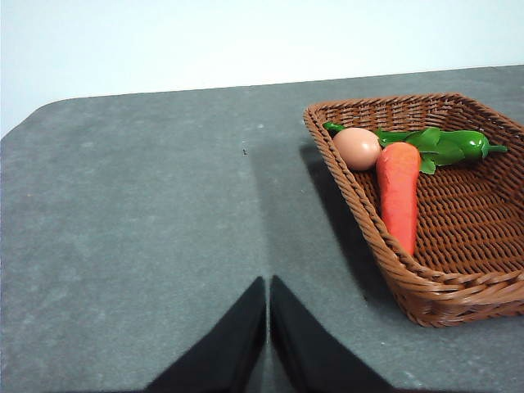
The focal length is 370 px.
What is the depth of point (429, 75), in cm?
72.0
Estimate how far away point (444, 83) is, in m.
0.682
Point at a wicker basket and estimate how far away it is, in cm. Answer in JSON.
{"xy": [463, 276], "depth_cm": 19.3}
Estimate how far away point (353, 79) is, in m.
0.722
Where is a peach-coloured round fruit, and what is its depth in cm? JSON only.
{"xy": [357, 145], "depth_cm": 37.5}
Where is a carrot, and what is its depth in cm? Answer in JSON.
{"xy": [399, 160], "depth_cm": 33.3}
